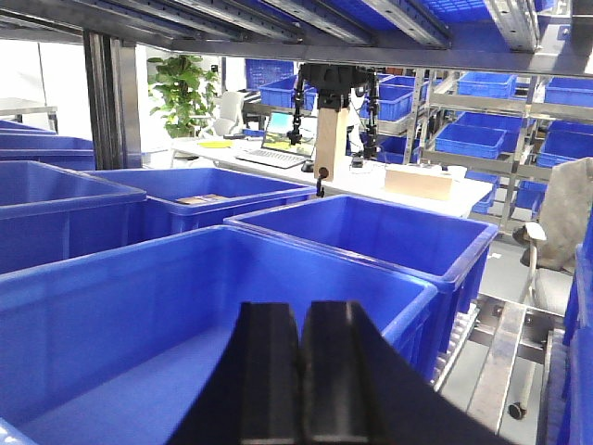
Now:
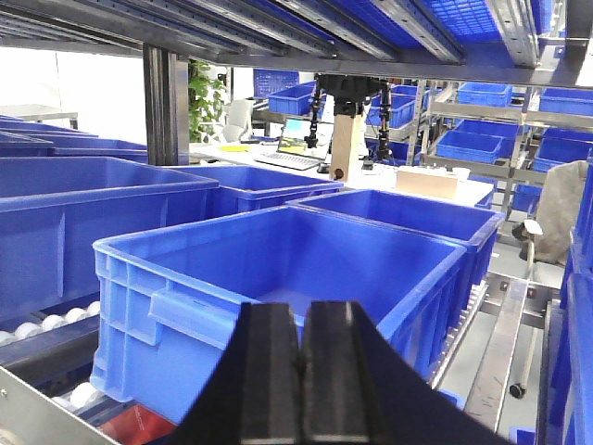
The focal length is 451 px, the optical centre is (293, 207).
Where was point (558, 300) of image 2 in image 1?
[561, 331]
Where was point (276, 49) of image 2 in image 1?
[234, 34]
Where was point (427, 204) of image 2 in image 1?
[408, 215]
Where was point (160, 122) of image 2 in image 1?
[105, 119]
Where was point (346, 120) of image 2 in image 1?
[331, 114]
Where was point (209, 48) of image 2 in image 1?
[160, 33]
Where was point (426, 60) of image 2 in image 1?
[405, 44]
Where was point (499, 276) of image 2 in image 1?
[492, 299]
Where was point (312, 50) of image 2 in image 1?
[271, 34]
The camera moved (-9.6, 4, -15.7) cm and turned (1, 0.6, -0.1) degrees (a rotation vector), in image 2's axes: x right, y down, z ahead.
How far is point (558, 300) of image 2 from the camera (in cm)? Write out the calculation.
Same point in image 1: (561, 331)
Lens distortion: small
With the camera's turn undone = (561, 331) rotated by (-1, -0.6, 0.1) degrees = (556, 339)
Shift in y = 339 - 300 = 39 px
Pixels from centre = 339 - 207 = 132 px
Depth = (focal length * move down - pixels from centre * move ahead) / shift = (451 * 4 - 132 * (-15.7)) / 39 = (1804 - (-2072.4)) / 39 = 3876.4 / 39 = 99.4 cm
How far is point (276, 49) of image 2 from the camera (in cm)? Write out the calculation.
Same point in image 1: (234, 34)
Lens distortion: small
With the camera's turn undone = (234, 34) rotated by (-1, -0.6, 0.1) degrees = (230, 43)
Shift in x = 230 - 276 = -46 px
Pixels from centre = 230 - 293 = -63 px
Depth = (focal length * move right - pixels from centre * move ahead) / shift = (451 * (-9.6) - (-63) * (-15.7)) / (-46) = (-4329.6 - 989.1) / (-46) = -5318.7 / (-46) = 115.6 cm
